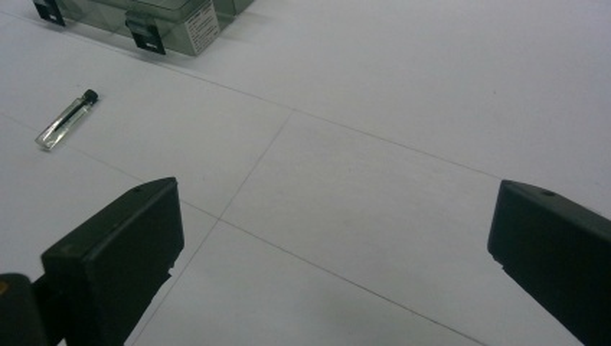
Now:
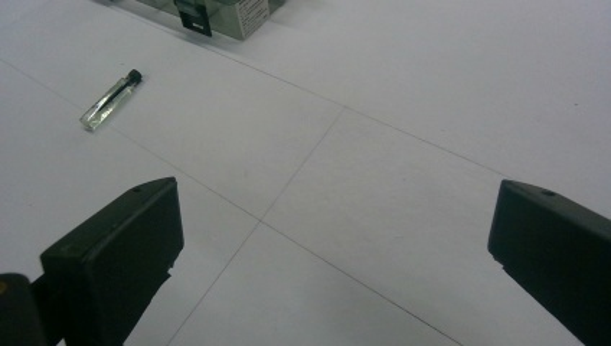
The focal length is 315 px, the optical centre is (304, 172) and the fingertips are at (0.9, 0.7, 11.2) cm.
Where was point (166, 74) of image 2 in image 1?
[122, 92]
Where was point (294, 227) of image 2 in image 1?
[252, 221]
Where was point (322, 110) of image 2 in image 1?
[273, 114]
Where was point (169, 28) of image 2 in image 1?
[123, 49]
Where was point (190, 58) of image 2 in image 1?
[146, 76]
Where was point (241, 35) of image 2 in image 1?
[193, 51]
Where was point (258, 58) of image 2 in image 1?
[211, 71]
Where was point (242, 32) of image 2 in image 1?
[194, 48]
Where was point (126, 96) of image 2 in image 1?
[83, 115]
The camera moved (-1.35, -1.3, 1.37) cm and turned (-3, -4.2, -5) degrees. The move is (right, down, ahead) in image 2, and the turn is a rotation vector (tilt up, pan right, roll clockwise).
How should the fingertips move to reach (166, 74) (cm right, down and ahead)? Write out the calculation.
Same point in image 1: (122, 92)
Lens distortion: small
With the camera's turn undone = (122, 92) rotated by (3, 4.2, 5) degrees = (157, 63)
Disparity in y = 63 - 74 = -11 px
Pixels from centre = 63 - 172 = -109 px
Depth = (focal length × move down - pixels from centre × move ahead) / disparity = (315 × (-1.3) - (-109) × 1.37) / (-11) = (-409.5 - (-149.33)) / (-11) = -260.17 / (-11) = 23.7 cm
Right of the camera ≈ -10.5 cm
Down from the camera ≈ -7.5 cm
From the fingertips = (right, down, depth) - fingertips = (-10.5, -7.5, 23.7) - (0.9, 0.7, 11.2) = (-11.4, -8.2, 12.5) cm
Between the fingers? no
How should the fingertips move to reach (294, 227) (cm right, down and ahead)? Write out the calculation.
Same point in image 1: (252, 221)
Lens distortion: small
With the camera's turn undone = (252, 221) rotated by (3, 4.2, 5) degrees = (272, 200)
Disparity in y = 200 - 227 = -27 px
Pixels from centre = 200 - 172 = 28 px
Depth = (focal length × move down - pixels from centre × move ahead) / disparity = (315 × (-1.3) - 28 × 1.37) / (-27) = (-409.5 - 38.36) / (-27) = -447.86 / (-27) = 16.6 cm
Right of the camera = (x - centre x) × depth / focal length = (294 - 304) × 16.6 / 315 = -0.5 cm
Down from the camera = (y - centre y) × depth / focal length = (227 - 172) × 16.6 / 315 = 2.9 cm
From the fingertips = (right, down, depth) - fingertips = (-0.5, 2.9, 16.6) - (0.9, 0.7, 11.2) = (-1.4, 2.2, 5.4) cm
Between the fingers? no
